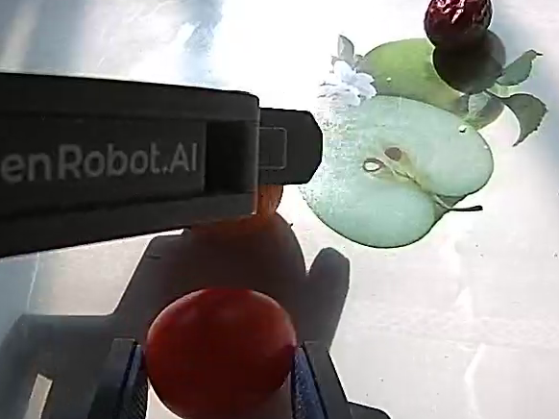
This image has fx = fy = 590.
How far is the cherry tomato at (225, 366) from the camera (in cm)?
12.2
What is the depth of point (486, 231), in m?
0.144
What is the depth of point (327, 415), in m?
0.090
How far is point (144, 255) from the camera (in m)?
0.168
